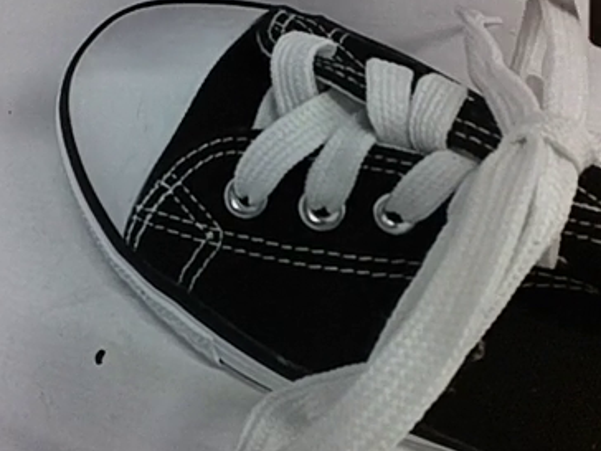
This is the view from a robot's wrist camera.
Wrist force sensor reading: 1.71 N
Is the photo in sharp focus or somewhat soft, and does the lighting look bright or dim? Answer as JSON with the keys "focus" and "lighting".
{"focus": "somewhat soft", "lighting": "dim"}

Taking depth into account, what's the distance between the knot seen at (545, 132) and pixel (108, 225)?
Approximately 10.3 centimeters

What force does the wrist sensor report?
The wrist sensor reports a force of 1.71 N.

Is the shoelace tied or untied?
The shoelace is tied.

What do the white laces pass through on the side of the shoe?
The white laces pass through metal eyelets in the black fabric.

